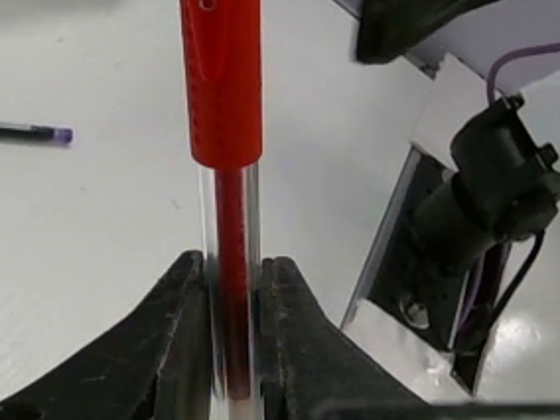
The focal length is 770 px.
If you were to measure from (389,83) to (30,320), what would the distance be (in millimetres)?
467

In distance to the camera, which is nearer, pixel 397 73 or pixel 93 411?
pixel 93 411

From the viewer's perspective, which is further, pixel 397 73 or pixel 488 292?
pixel 397 73

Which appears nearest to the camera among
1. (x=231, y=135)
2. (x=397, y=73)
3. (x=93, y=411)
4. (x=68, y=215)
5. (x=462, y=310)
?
(x=93, y=411)

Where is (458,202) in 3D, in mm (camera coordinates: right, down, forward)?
(137, -6, 597)

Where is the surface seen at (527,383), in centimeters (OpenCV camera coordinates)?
(19.8, 13.8, 62.3)

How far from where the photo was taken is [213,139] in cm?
10.8

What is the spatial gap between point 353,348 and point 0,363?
0.344 meters

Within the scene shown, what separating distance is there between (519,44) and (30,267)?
0.590 m

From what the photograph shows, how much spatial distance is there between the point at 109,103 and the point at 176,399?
476 millimetres

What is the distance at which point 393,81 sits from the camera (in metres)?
0.779

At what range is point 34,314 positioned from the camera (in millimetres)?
423

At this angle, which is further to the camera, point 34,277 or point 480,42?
point 480,42

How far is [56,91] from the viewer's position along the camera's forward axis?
524 mm

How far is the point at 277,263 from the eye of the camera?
137mm

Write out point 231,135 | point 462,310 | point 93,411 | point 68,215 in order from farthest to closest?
point 462,310, point 68,215, point 231,135, point 93,411

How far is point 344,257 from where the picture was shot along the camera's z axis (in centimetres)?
58.9

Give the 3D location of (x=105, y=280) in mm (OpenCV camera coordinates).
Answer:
(-105, 42, 462)

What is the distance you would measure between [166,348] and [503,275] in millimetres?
630

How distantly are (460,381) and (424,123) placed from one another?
0.277 m

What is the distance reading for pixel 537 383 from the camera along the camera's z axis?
62.7cm

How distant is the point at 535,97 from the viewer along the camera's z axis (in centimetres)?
53.0

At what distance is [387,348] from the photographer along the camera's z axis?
554mm
